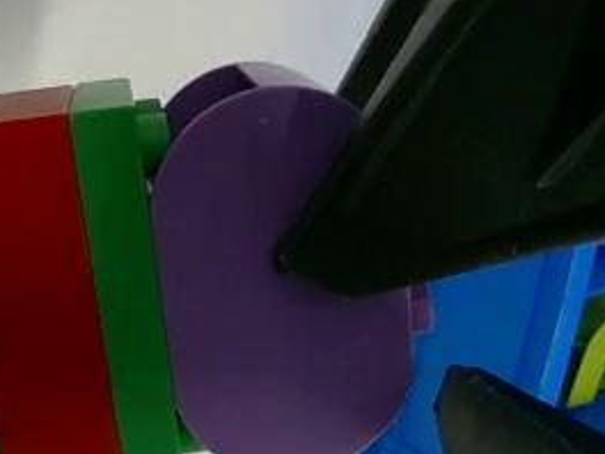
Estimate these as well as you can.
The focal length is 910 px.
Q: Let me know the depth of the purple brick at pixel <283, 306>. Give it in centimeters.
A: 13.8
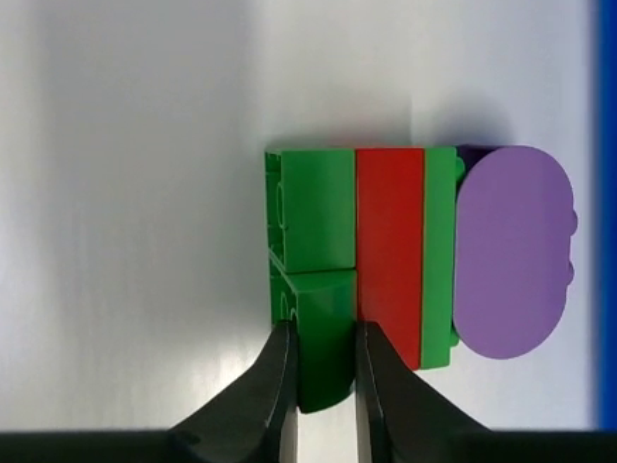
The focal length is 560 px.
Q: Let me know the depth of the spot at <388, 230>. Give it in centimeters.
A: 14.7
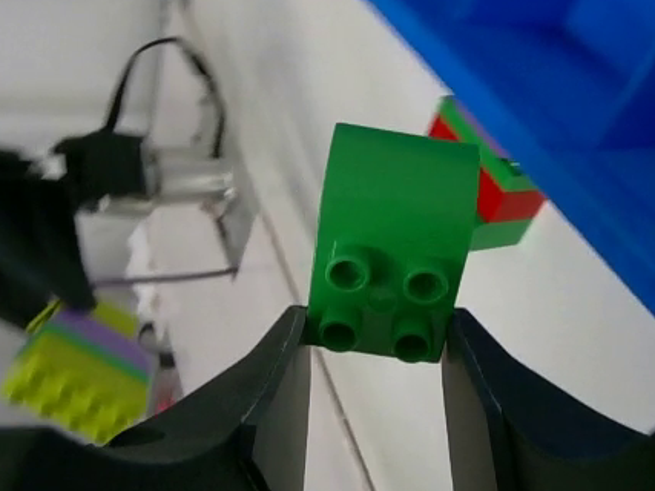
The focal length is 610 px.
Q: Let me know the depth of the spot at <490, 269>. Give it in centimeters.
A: 32.1
